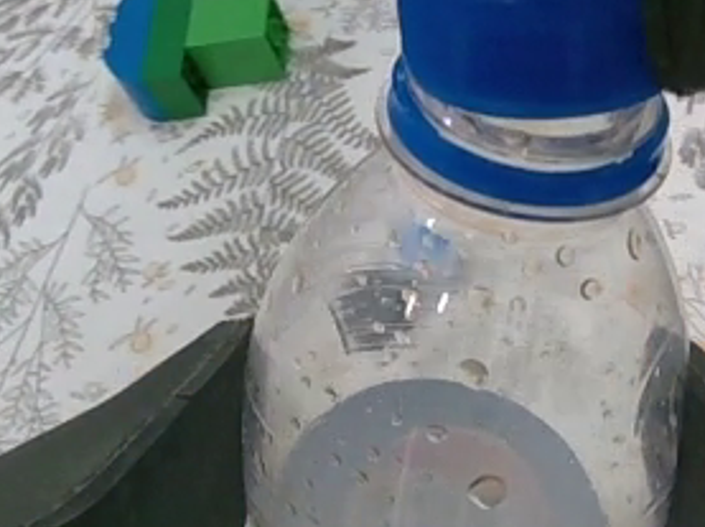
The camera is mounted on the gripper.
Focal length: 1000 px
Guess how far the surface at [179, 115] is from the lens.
48.3cm
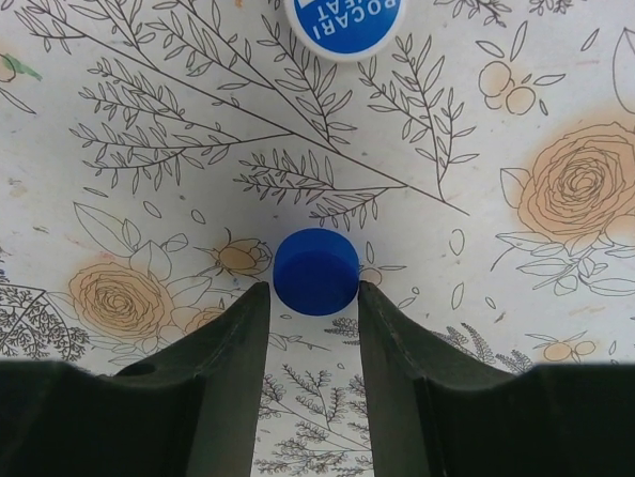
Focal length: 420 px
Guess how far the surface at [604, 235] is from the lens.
14.4cm
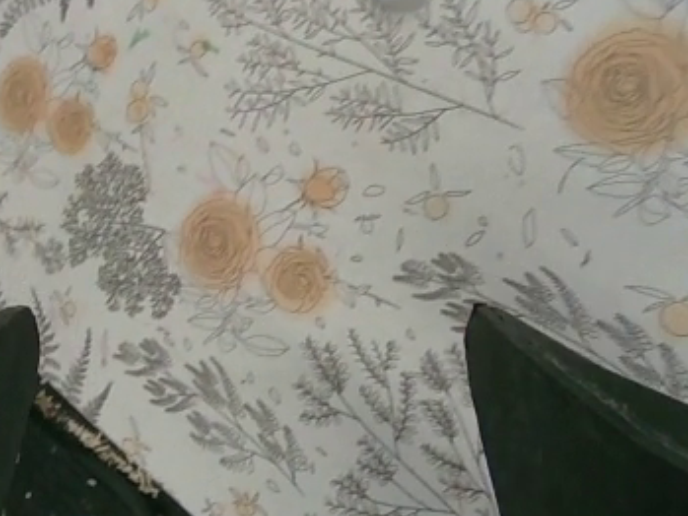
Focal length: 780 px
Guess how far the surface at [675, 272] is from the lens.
26.2cm
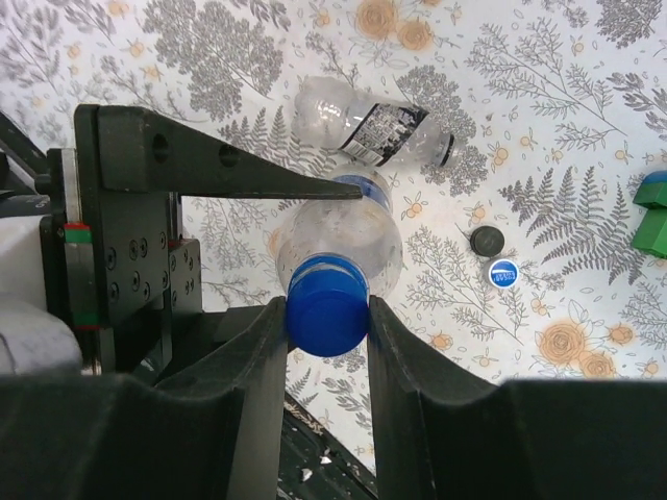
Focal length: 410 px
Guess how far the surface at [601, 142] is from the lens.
38.3cm
